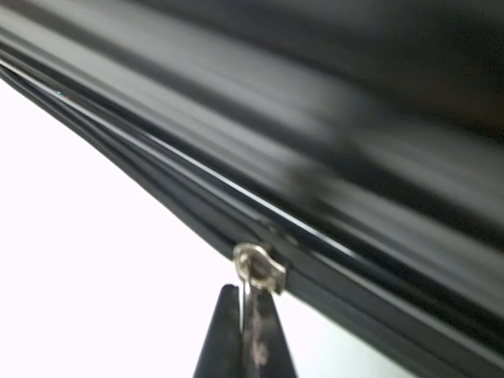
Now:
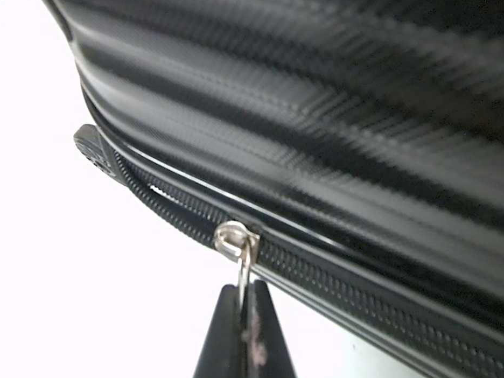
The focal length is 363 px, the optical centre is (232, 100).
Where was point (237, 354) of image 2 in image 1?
on the gripper
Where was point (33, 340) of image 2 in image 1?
out of view
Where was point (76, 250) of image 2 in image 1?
[13, 273]
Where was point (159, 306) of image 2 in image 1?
[95, 326]
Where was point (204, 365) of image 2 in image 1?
on the gripper
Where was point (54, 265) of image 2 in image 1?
out of view
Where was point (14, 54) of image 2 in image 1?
out of view
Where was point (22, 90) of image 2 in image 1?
out of view
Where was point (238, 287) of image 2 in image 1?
on the gripper
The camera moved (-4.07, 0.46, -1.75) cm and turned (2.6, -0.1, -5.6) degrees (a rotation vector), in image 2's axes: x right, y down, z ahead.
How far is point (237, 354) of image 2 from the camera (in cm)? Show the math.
In image 1: it moves with the camera, so can't triangulate
Depth by eye ≈ 6.9 cm
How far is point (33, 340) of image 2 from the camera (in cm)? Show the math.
In image 1: out of view, so can't triangulate
Depth by eye ≈ 20.1 cm
